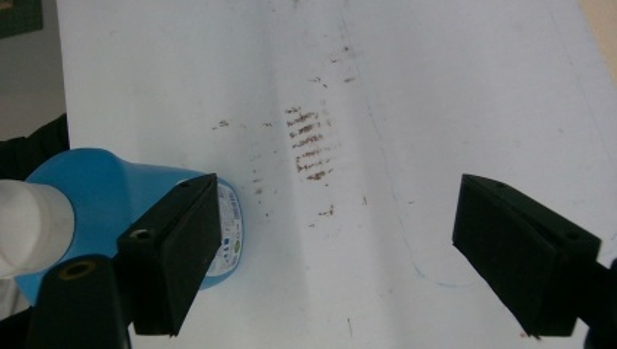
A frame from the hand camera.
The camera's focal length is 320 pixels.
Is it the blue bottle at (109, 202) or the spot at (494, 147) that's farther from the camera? The spot at (494, 147)
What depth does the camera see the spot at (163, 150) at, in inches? ~12.1 inches
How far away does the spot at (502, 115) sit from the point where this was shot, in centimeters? ~27.6 centimeters
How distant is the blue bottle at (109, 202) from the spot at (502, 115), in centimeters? ~29.8 centimeters
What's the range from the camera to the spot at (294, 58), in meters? ~0.306 meters
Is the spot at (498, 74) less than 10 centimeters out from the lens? No
